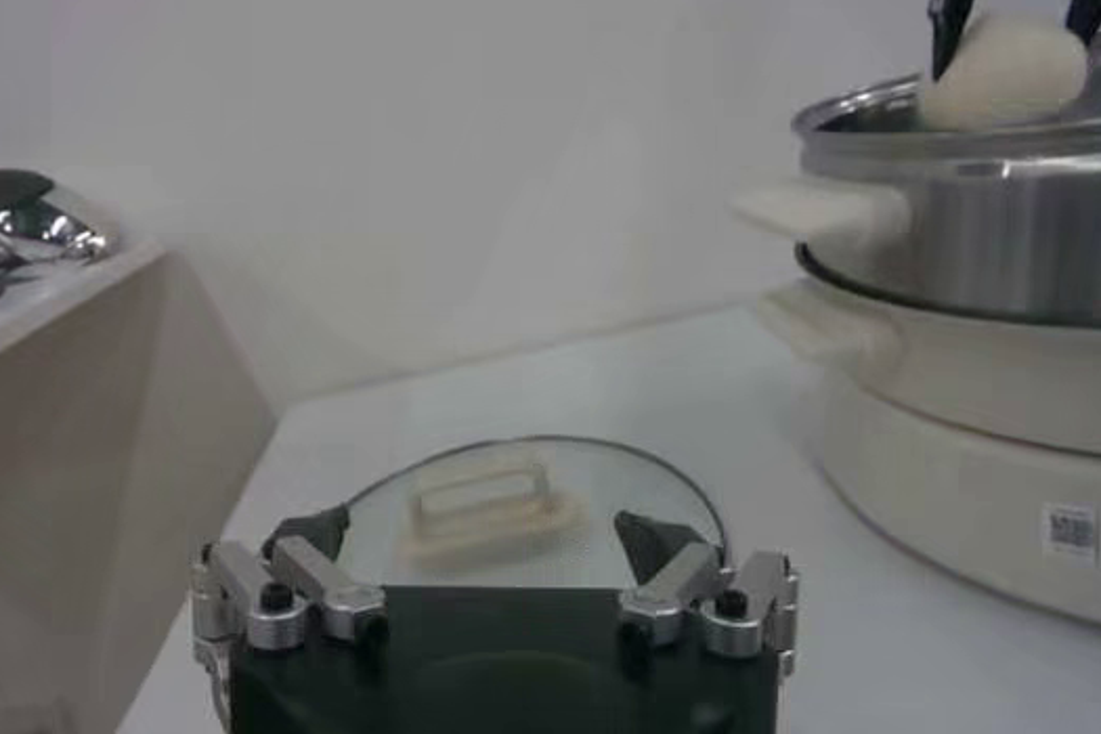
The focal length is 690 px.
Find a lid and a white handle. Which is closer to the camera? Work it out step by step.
Lid: pixel (493, 514), depth ≈ 41.8 cm
White handle: pixel (812, 208), depth ≈ 30.0 cm
Depths: 30.0 < 41.8
Closer: white handle
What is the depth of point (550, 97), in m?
0.633
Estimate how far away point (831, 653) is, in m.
0.321
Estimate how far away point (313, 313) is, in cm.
71.5
